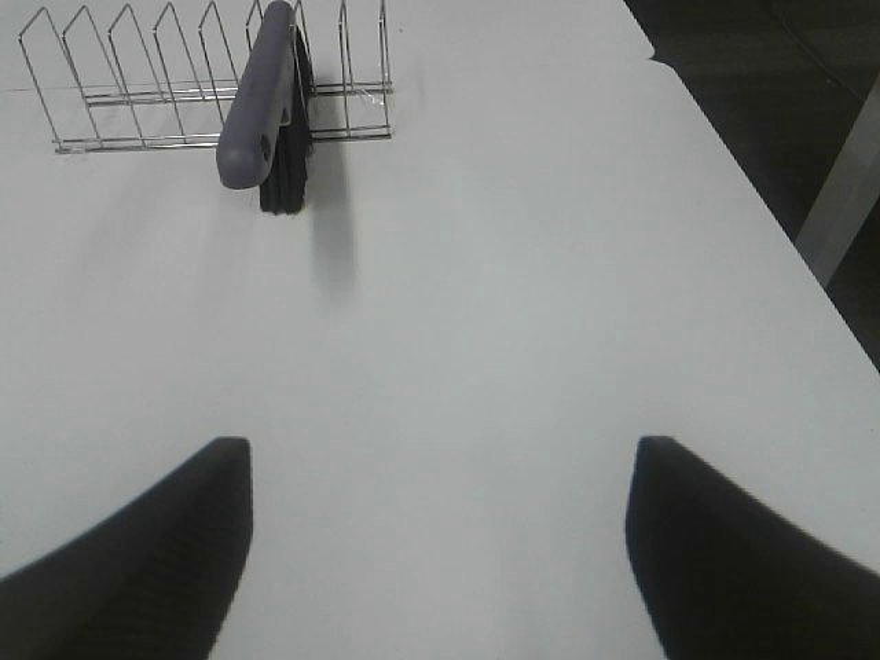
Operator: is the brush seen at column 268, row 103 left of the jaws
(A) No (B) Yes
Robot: B
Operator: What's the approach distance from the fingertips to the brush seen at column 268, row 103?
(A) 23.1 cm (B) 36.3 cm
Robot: B
